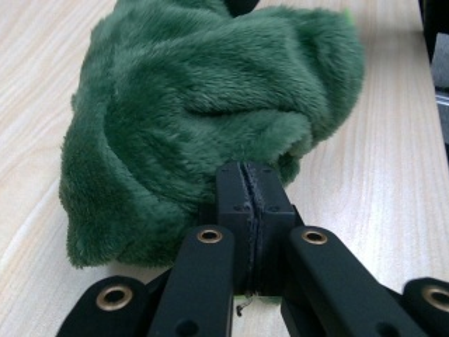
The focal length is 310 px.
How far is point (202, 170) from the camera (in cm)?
9.8
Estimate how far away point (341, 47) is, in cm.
9.5
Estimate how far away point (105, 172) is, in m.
0.12
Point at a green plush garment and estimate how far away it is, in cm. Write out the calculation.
Position in the image: (212, 89)
Edges: (68, 133), (331, 133)
Size in the image = 331 - 68 = 263 px
Actual size: about 9.2 cm
Distance = focal length * actual size / size in the image = 310 * 9.2 / 263 = 10.8 cm
